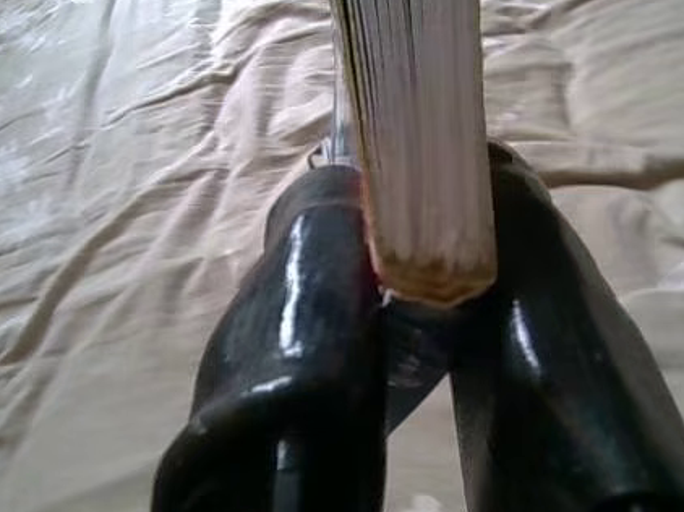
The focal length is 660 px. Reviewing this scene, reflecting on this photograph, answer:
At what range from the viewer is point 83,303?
0.49 m

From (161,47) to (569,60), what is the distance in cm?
43.5

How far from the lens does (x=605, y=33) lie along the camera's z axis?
18.15 inches

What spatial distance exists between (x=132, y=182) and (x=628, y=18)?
1.382 feet

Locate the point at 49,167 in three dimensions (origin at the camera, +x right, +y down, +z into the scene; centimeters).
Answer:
(-27.8, -8.4, 63.5)

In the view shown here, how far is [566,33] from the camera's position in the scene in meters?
0.48

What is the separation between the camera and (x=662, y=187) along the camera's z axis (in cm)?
36.0

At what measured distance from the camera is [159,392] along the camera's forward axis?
1.364 ft

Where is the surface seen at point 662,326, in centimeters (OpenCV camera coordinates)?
(15.9, 3.5, 30.9)

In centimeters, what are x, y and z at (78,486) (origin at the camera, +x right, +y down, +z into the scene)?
(-15.7, 13.8, 39.7)

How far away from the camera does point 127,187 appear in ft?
1.86

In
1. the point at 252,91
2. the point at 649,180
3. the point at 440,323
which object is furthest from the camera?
the point at 252,91

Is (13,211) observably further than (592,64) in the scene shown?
Yes

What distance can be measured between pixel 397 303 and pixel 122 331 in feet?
1.41

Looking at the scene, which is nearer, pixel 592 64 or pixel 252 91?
pixel 592 64

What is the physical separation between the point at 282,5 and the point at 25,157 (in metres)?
0.30

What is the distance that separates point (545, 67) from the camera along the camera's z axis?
0.46m

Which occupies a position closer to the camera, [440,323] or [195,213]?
[440,323]

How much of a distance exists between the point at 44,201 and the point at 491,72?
409 mm

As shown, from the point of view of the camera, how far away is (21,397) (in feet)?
1.51

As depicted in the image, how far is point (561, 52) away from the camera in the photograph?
46.8cm

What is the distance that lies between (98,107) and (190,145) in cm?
16.3

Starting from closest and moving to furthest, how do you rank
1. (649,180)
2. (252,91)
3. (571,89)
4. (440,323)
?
(440,323), (649,180), (571,89), (252,91)
